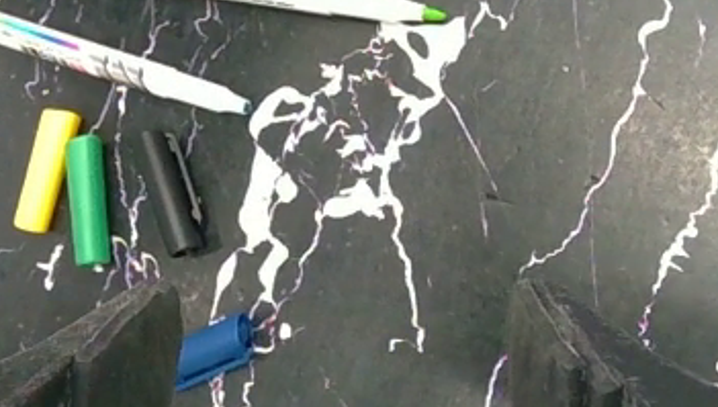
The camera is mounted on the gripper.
- Compute the depth difference, pixel (x=716, y=41) minus pixel (x=9, y=395).
- 13.6cm
- Compute the depth difference, pixel (x=162, y=162) minus pixel (x=614, y=158).
- 4.4cm
- Compute the depth difference, the blue cap at (x=213, y=350) minus pixel (x=649, y=187).
- 3.7cm
- Can you tell how far pixel (x=144, y=166) is from the camera?
- 28.2cm
